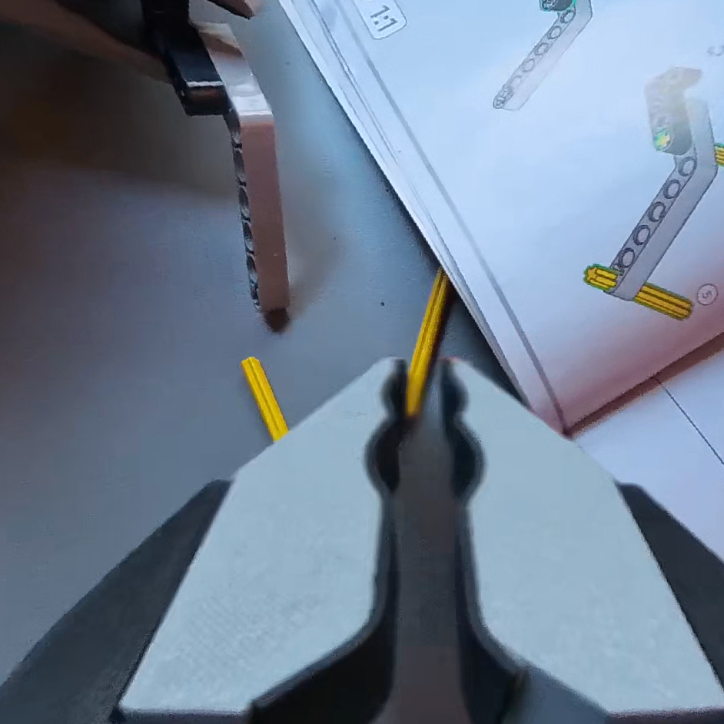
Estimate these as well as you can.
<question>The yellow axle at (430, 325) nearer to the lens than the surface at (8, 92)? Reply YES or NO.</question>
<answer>YES</answer>
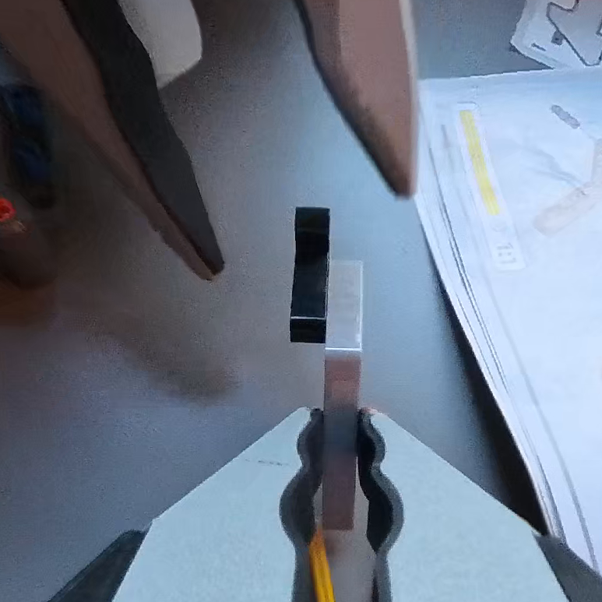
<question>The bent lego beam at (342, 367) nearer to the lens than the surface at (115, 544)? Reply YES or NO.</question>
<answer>NO</answer>
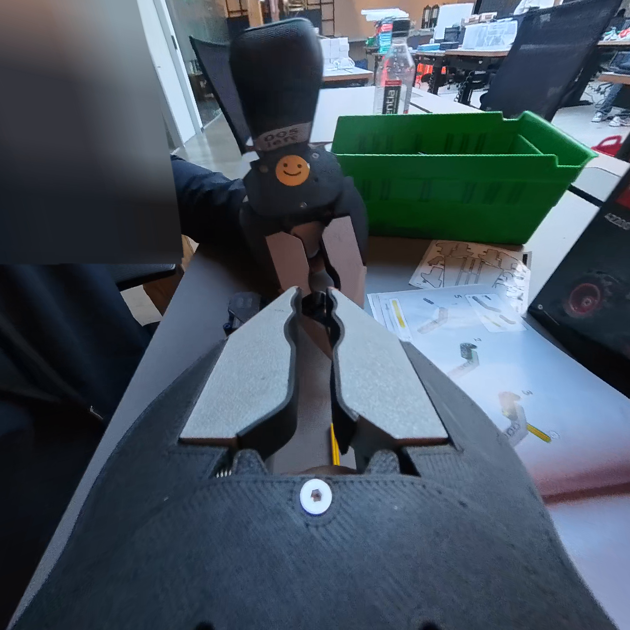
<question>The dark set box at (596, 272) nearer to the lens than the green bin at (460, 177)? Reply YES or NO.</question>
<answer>YES</answer>
